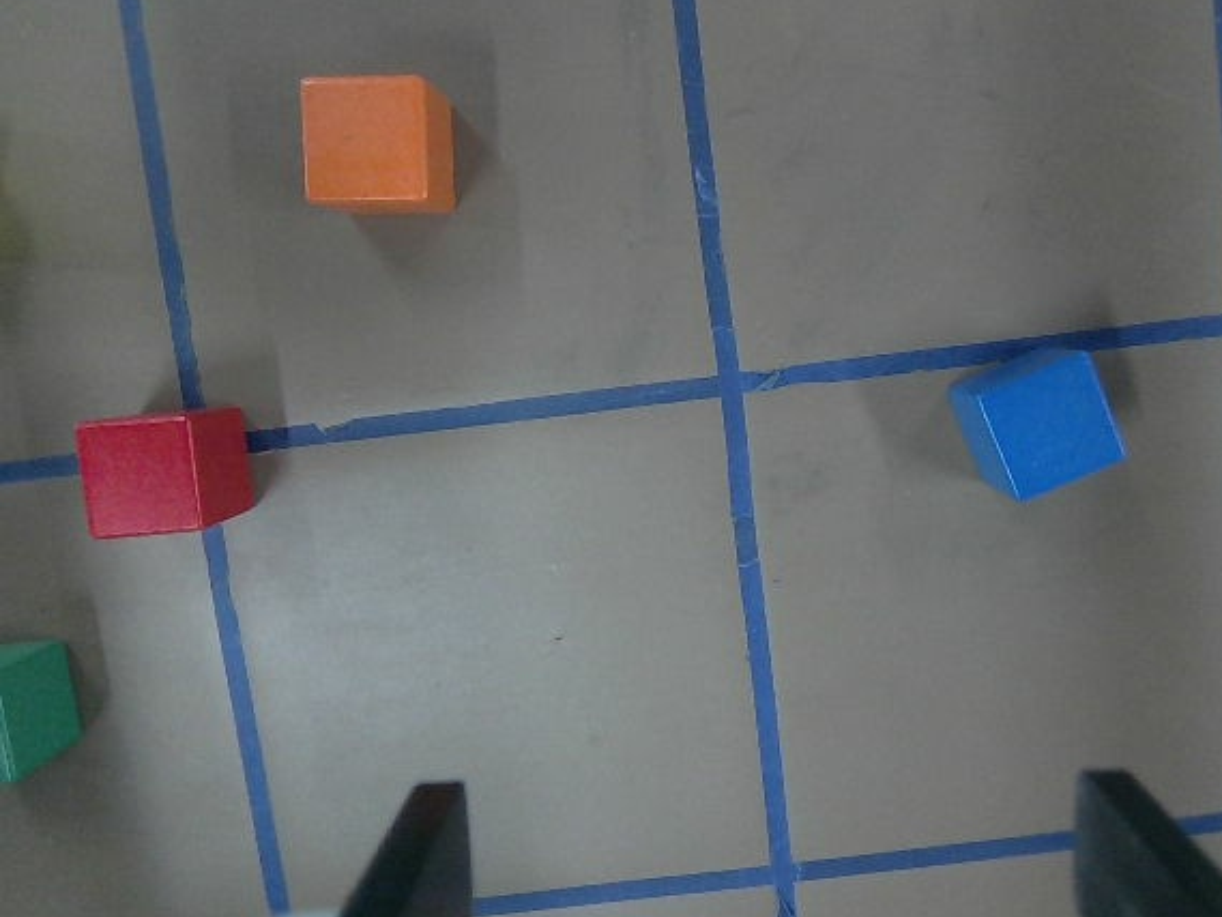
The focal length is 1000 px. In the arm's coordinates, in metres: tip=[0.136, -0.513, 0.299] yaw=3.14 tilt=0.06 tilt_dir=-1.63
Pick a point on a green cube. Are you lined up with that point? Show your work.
Green cube: pixel (39, 722)
Going straight down, the gripper lands at: (718, 526)
Offset right in the picture ≈ -0.307 m
Offset up in the picture ≈ -0.078 m
Picture right, in the arm's axes = (cos(yaw), sin(yaw)) = (cos(3.14), sin(3.14)) = (-1.000, 0.002)
Picture up, in the arm's axes = (-sin(yaw), cos(yaw)) = (-0.002, -1.000)
Move = offset right × picture right + offset up × picture up = -0.307 × (-1.000, 0.002) + (-0.078) × (-0.002, -1.000) = (0.307, 0.077) m
Goal = tip + move = (0.136, -0.513) + (0.307, 0.077) = (0.443, -0.436) m
Distance to move = √(0.307² + 0.077²) = 0.317 m
Lined up (within 0.02 m)? 0.317 ≥ 0.02, so no
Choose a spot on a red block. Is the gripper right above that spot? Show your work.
Red block: pixel (164, 471)
Going straight down, the gripper lands at: (718, 526)
Offset right in the picture ≈ -0.228 m
Offset up in the picture ≈ 0.035 m
Picture right, in the arm's axes = (cos(yaw), sin(yaw)) = (cos(3.14), sin(3.14)) = (-1.000, 0.002)
Picture up, in the arm's axes = (-sin(yaw), cos(yaw)) = (-0.002, -1.000)
Move = offset right × picture right + offset up × picture up = -0.228 × (-1.000, 0.002) + 0.035 × (-0.002, -1.000) = (0.228, -0.035) m
Goal = tip + move = (0.136, -0.513) + (0.228, -0.035) = (0.364, -0.548) m
Distance to move = √(0.228² + (-0.035)²) = 0.231 m
Lined up (within 0.02 m)? 0.231 ≥ 0.02, so no
